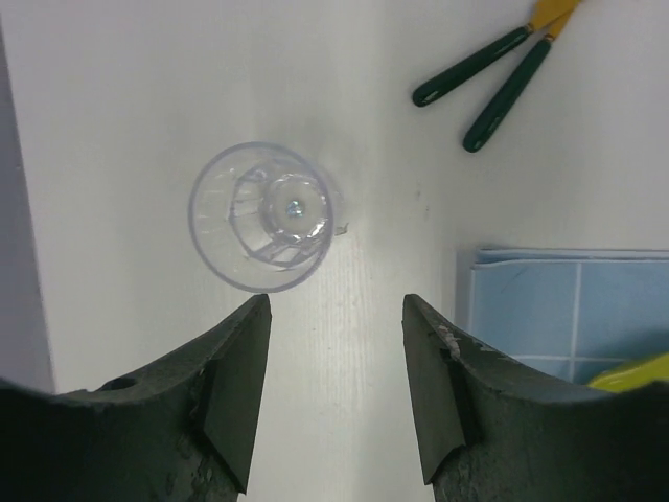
### The light-blue cloth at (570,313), left of the hand or right of it?
right

### How far is it, along the gripper's heading, from the fingertips to the light-blue cloth?
70 millimetres

